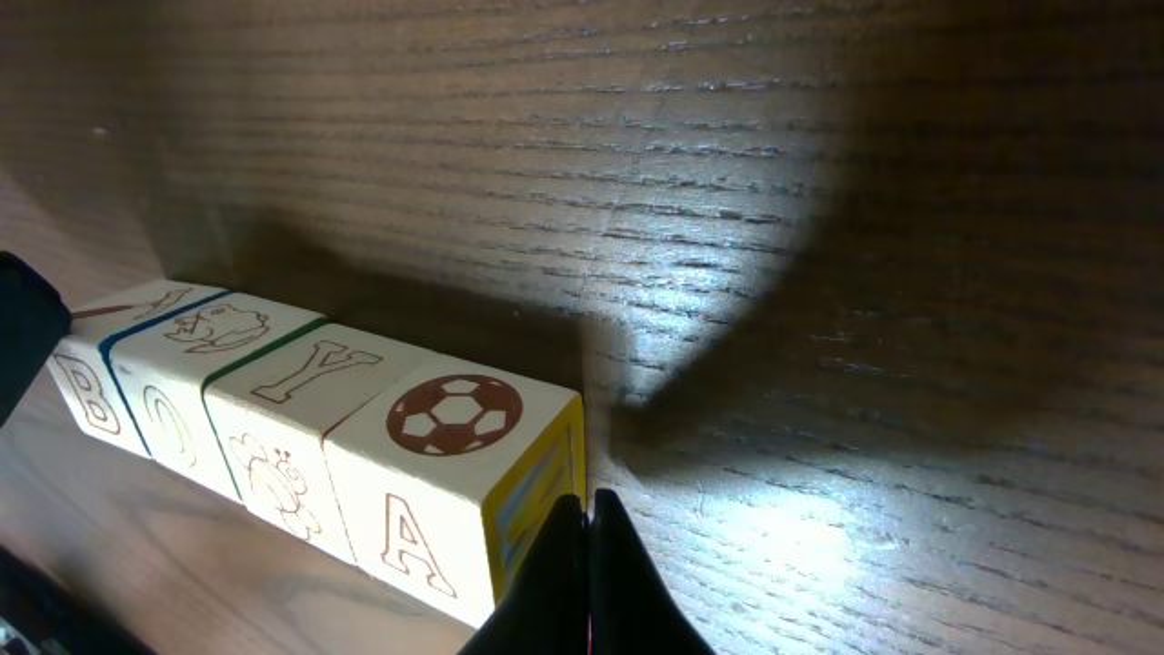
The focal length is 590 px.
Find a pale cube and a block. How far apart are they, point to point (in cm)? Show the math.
Pale cube: pixel (288, 397), depth ≈ 10.0 cm
Block: pixel (459, 452), depth ≈ 8.7 cm
Offset in the image plane ≈ 3.3 cm
Depth offset = 10.0 − 8.7 = 1.3 cm
Straight-line distance = √(offset in the image plane² + depth offset²) = √(3.3² + 1.3²) = 3.5 cm
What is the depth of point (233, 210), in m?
0.12
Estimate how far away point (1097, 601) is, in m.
0.07
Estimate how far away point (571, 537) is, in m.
0.08
